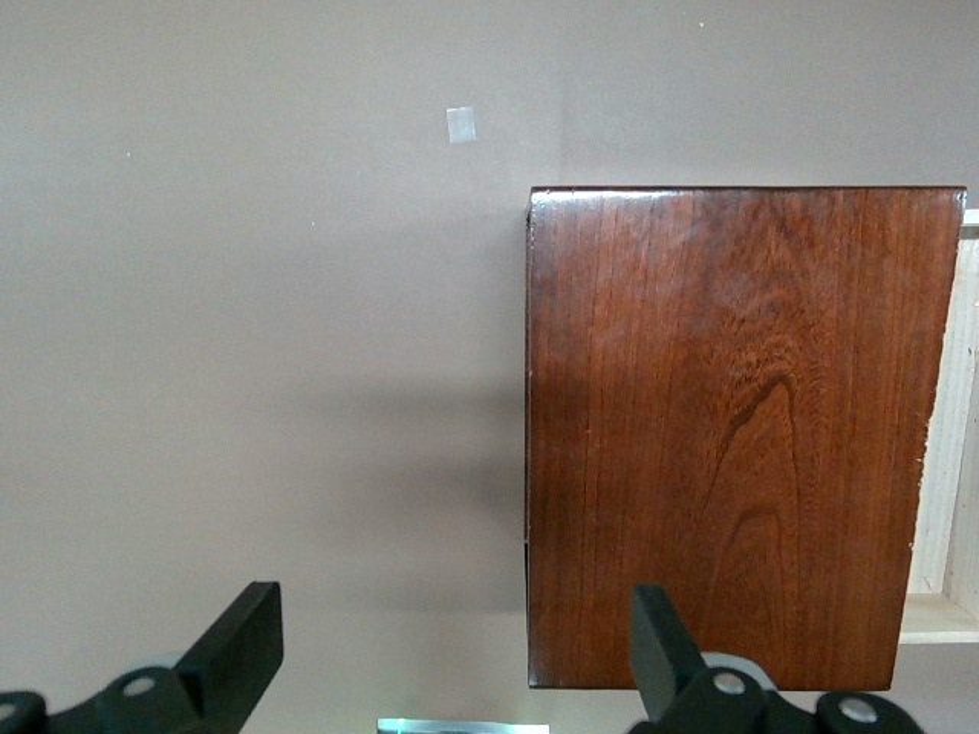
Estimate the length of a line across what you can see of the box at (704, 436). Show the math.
Actual span ≈ 25.4 cm
Endpoints: (526, 436), (924, 438)
Span in the image = √((924 - 526)² + (438 - 436)²) = 398 px
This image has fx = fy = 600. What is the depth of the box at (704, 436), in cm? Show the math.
Distance = focal length × actual span / span in the image = 600 × 25.4 / 398 = 38.3 cm
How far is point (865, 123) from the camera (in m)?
0.53
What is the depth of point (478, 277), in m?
0.57
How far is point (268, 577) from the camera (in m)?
0.64
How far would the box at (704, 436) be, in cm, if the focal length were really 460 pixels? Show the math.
Distance = focal length × actual span / span in the image = 460 × 25.4 / 398 = 29.4 cm
